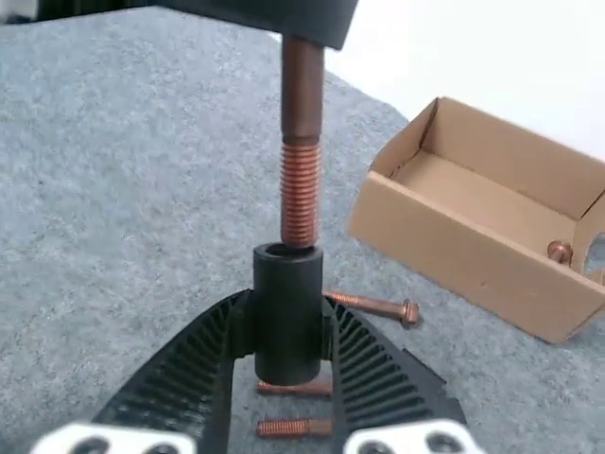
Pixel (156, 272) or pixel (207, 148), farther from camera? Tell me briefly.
Pixel (207, 148) is the more distant one.
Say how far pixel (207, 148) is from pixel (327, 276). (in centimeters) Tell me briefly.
My estimate is 18.6 cm.
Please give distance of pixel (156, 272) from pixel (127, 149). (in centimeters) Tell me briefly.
approx 15.1 cm
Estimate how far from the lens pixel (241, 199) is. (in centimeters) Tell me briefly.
It's about 38.2 cm away.
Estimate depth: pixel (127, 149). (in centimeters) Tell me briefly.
The depth is 40.2 cm.
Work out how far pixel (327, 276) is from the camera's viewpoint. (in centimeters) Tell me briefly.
Approximately 33.7 cm.
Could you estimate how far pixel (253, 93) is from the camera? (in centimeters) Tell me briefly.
I'd estimate 51.7 cm.
